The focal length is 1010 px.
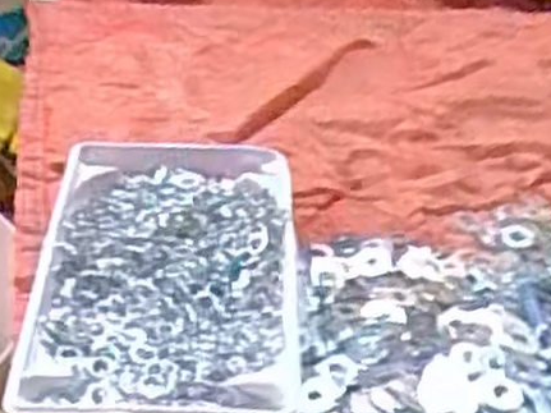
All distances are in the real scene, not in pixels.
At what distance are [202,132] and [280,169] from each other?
68 millimetres

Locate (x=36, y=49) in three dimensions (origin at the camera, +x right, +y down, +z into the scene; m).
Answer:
(-0.190, -0.125, 0.797)

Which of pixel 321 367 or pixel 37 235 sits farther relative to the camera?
pixel 37 235

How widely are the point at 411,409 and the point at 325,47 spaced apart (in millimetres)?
361

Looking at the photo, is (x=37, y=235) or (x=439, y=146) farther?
(x=439, y=146)

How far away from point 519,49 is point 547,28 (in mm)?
36

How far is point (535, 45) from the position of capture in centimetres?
82.2

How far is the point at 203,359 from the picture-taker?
55.8 cm

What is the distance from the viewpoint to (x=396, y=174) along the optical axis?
0.711 m

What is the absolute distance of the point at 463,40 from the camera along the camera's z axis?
83.8 centimetres

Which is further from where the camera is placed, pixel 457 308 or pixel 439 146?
pixel 439 146

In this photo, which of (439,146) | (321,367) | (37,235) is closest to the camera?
(321,367)

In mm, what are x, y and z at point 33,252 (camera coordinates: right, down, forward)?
(-153, 29, 642)

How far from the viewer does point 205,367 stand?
55.3cm

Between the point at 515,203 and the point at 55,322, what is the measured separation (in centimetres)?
32.4

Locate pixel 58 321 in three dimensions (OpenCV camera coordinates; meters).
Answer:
(-0.123, 0.064, 0.578)

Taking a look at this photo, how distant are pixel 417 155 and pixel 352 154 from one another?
0.047 metres

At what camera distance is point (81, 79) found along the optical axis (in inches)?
29.94

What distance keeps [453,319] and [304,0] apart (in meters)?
0.404

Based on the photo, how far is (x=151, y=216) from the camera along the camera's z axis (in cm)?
64.6

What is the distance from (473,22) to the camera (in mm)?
857

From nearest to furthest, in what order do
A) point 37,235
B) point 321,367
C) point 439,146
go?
point 321,367, point 37,235, point 439,146

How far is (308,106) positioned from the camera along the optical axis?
0.756 metres
